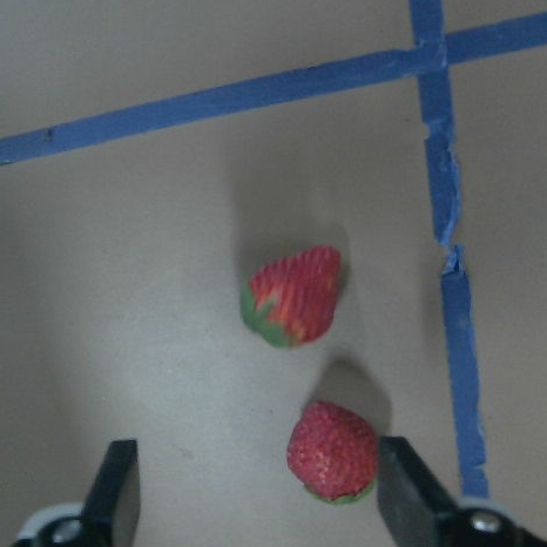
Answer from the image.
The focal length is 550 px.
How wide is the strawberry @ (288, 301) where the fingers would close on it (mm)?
Close to 36 millimetres.

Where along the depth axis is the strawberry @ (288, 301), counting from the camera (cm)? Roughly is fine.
Somewhere near 19 centimetres.

